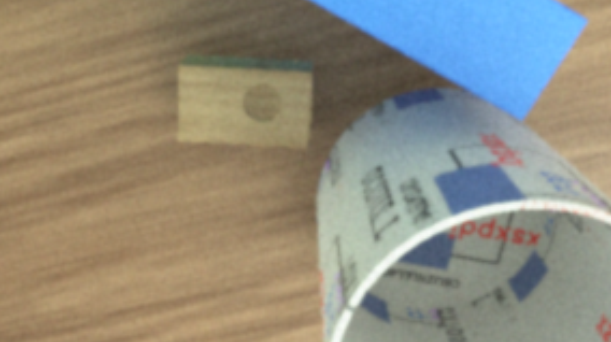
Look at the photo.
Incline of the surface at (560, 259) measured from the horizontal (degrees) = 90
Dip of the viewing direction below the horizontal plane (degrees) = 75
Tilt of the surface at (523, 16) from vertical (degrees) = 90
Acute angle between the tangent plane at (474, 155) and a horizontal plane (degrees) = 90
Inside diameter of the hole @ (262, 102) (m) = 0.017
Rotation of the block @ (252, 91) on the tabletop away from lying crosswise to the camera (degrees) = 3
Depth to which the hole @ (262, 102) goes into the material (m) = 0.004
